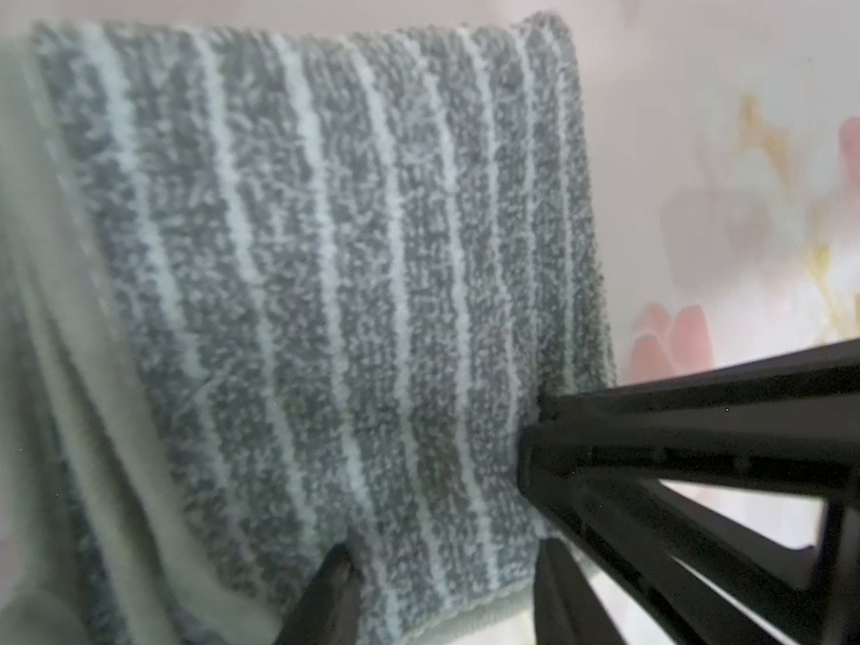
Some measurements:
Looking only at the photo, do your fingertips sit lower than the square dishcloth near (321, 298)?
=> yep
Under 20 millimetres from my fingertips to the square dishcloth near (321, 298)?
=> nope
